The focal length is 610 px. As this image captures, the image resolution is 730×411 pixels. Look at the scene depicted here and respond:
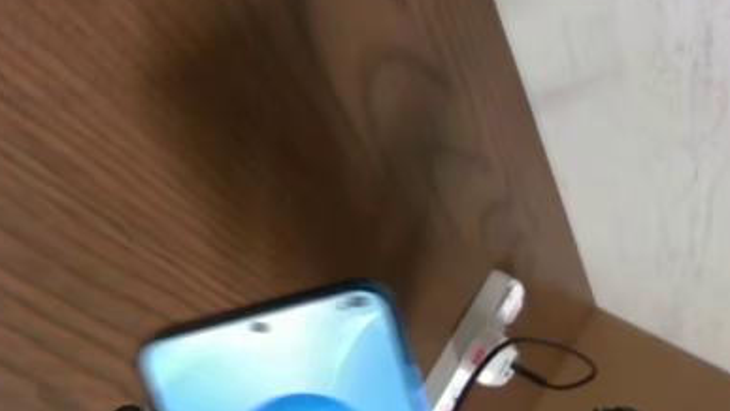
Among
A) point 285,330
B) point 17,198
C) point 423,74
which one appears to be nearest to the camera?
point 285,330

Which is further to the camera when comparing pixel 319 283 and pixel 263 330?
pixel 319 283

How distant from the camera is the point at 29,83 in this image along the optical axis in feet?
0.744

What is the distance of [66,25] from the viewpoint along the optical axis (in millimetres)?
228

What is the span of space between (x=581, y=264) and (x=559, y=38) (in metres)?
0.518

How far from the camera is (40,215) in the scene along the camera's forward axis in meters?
0.250

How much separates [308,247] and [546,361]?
658 mm

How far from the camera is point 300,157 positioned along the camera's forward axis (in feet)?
1.150

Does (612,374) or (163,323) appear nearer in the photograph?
(163,323)

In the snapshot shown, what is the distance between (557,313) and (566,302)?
25 millimetres

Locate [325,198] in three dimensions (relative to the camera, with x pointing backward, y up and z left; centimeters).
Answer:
(-38.3, 0.4, 2.4)

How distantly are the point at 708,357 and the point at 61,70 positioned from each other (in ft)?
3.093

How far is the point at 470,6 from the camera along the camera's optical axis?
0.415 meters

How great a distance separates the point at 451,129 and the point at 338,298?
0.314m

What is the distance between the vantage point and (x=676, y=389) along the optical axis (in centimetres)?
90.0

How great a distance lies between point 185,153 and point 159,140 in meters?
0.016

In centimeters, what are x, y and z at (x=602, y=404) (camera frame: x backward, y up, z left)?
(-94.1, -31.1, -37.2)

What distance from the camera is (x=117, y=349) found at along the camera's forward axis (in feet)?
1.008

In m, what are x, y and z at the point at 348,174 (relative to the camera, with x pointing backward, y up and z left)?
(-0.389, 0.019, 0.011)

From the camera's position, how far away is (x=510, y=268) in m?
0.665

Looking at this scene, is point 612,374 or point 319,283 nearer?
point 319,283

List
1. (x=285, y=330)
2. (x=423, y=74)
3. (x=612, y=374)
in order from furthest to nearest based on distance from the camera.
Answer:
(x=612, y=374) > (x=423, y=74) > (x=285, y=330)

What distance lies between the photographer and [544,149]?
1.991 feet
